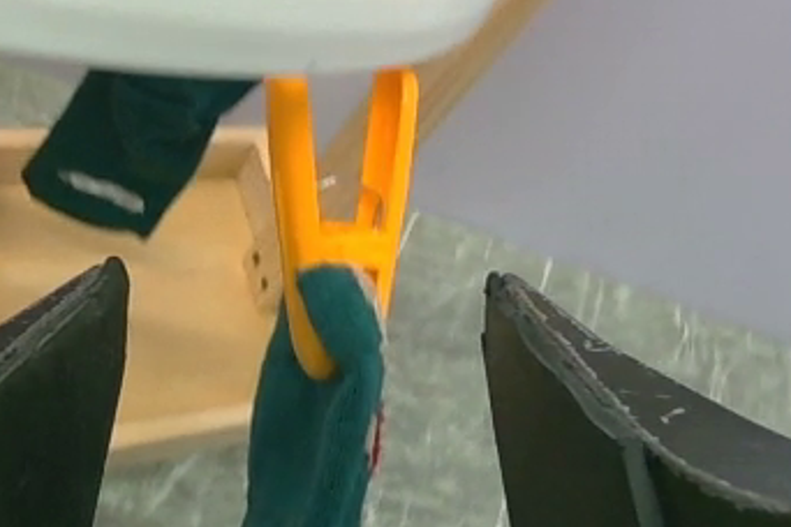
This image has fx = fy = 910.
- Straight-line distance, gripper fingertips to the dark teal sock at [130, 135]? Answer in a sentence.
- From the end effector fingertips to the dark teal sock at [130, 135] it is 31.6 centimetres.
